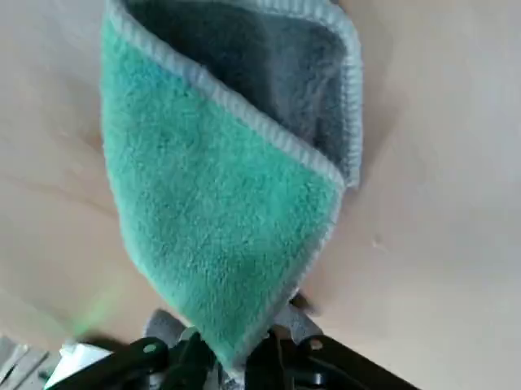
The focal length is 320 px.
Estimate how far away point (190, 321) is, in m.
0.10
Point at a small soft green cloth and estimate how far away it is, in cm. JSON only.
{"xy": [232, 97], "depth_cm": 9.8}
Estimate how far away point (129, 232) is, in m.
0.11
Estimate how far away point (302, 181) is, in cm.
9.9
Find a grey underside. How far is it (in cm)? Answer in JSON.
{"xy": [281, 61], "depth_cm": 9.7}
